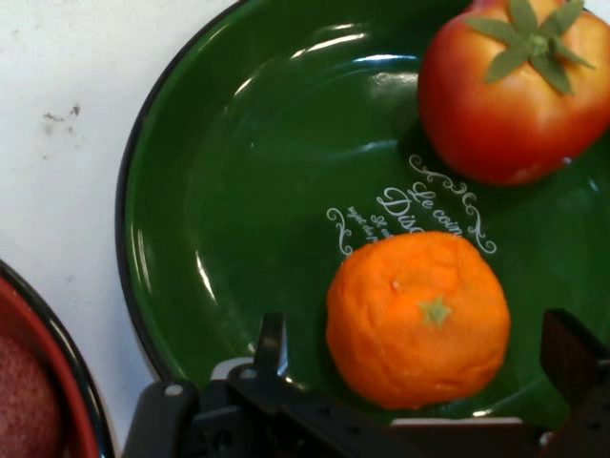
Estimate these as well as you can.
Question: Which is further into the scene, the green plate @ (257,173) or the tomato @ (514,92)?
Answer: green plate

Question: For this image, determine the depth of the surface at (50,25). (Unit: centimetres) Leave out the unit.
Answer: 28.6

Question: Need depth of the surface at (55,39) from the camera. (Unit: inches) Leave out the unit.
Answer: 11.2

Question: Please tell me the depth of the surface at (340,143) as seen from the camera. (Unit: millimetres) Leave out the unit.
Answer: 258

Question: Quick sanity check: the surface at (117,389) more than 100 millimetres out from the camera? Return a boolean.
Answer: True

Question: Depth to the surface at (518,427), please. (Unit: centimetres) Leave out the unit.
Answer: 10.9

